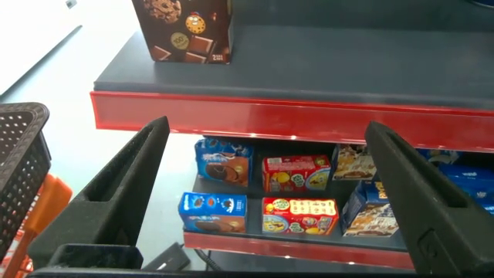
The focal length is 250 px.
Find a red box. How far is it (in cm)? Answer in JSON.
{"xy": [294, 215], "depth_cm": 49.2}
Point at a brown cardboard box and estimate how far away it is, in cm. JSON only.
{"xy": [184, 24], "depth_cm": 24.3}
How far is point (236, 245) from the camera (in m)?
0.543
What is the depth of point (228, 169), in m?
0.599
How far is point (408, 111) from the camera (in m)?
0.232
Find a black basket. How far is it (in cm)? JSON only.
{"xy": [25, 154], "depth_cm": 27.5}
